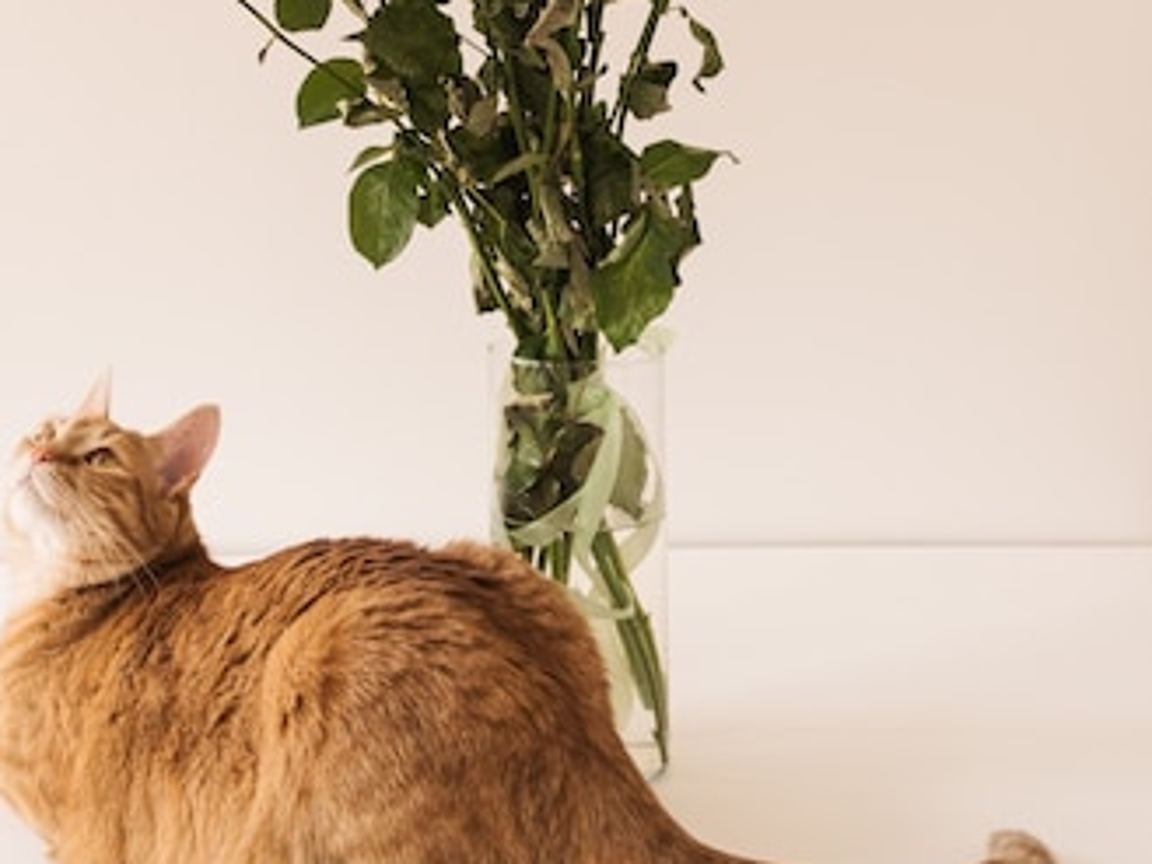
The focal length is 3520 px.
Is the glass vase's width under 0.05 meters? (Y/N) N
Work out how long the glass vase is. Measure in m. Roughly 0.2 meters
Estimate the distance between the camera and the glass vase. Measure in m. Roughly 1.7 meters
